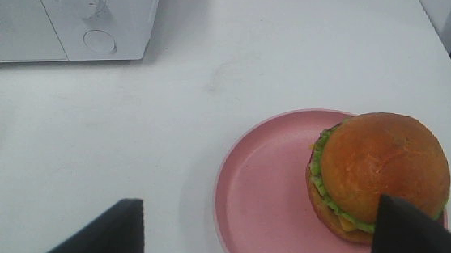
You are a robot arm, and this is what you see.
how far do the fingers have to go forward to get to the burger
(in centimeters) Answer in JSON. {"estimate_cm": 18.0}
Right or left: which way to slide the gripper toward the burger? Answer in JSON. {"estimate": "right"}
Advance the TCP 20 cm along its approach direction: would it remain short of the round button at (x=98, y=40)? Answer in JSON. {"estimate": true}
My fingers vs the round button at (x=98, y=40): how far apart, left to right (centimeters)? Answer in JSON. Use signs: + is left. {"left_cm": 18.3}
